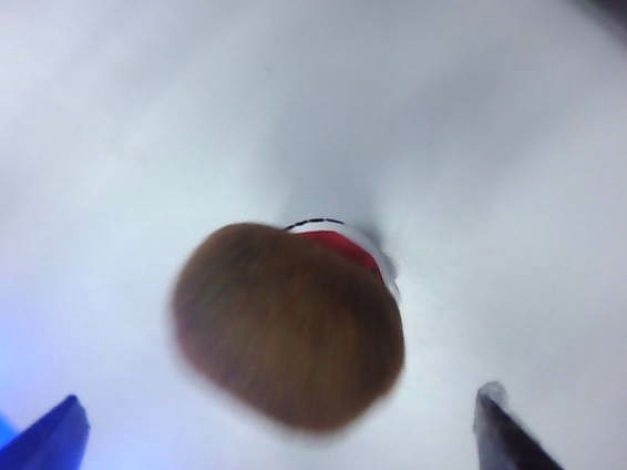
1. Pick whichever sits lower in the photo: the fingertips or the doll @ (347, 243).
The fingertips.
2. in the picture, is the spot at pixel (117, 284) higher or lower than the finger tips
Higher.
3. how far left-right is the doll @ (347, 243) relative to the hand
Right 1.5 cm.
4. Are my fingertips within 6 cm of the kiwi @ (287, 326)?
Yes.
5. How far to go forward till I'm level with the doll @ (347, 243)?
About 9.6 cm.
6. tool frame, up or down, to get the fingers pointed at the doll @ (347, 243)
Down.
